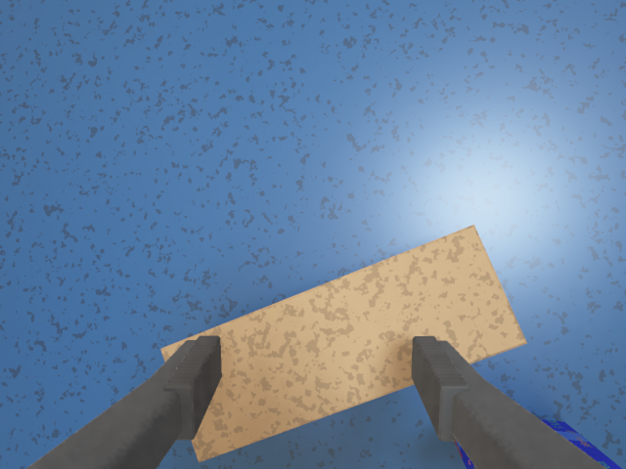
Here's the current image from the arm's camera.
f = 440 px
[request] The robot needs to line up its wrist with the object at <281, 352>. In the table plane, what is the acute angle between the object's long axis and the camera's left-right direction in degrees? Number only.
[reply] 22
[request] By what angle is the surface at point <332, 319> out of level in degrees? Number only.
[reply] 0
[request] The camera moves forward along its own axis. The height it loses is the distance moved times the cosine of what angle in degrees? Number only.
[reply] 9
